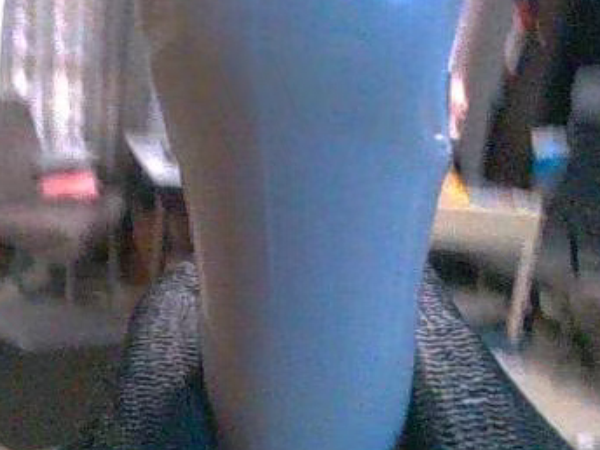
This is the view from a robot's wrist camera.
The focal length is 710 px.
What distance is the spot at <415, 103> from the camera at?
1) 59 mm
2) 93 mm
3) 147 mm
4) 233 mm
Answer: 1) 59 mm
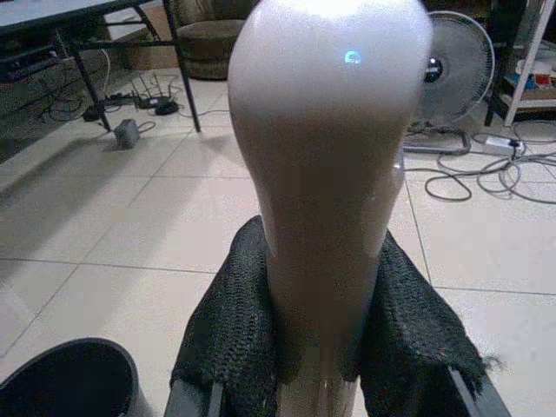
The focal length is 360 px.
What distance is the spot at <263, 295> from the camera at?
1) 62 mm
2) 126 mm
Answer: 1) 62 mm
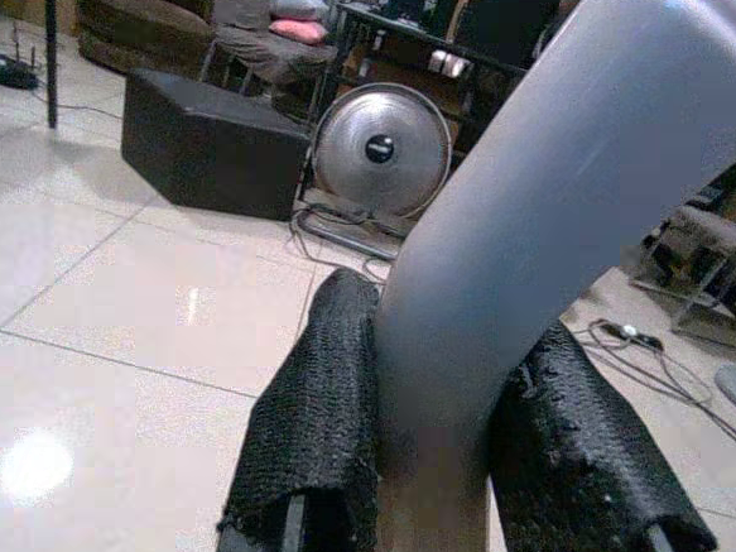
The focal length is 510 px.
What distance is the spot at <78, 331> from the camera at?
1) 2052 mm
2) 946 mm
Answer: 2) 946 mm
